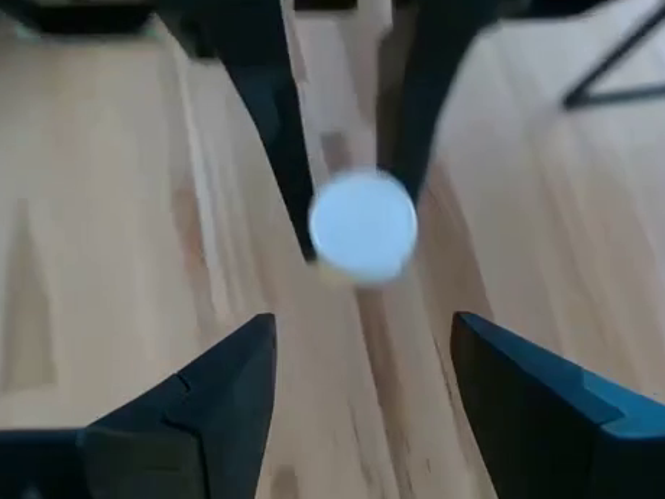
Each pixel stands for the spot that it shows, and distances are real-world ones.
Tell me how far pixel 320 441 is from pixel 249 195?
159 millimetres

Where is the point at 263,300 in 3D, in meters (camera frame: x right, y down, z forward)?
(-0.043, 0.031, 0.290)

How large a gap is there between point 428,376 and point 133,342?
180mm

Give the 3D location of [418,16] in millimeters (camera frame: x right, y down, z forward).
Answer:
(22, -59, 118)

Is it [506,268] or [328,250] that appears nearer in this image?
[328,250]

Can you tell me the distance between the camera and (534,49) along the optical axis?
1.197ft

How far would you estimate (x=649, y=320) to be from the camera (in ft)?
1.058

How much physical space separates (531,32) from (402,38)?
302 mm

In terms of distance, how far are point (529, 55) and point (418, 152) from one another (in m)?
0.293

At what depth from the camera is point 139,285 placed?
11.12 inches

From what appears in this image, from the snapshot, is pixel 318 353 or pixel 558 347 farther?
pixel 558 347

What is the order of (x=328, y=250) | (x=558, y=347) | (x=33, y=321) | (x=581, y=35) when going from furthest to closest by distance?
(x=581, y=35)
(x=558, y=347)
(x=33, y=321)
(x=328, y=250)

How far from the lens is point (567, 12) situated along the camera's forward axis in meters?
0.134

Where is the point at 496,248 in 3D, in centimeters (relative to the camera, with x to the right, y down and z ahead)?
(11.2, -0.1, 32.0)

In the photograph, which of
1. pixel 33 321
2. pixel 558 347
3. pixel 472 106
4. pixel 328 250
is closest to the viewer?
pixel 328 250

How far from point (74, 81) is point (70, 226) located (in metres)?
0.101

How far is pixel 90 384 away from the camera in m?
0.265

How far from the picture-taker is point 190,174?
0.996ft

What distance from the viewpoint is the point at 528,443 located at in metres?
0.074

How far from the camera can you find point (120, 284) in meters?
0.281

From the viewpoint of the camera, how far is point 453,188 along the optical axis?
0.327 meters

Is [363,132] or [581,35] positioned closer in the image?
[363,132]

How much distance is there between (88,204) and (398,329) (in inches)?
8.25
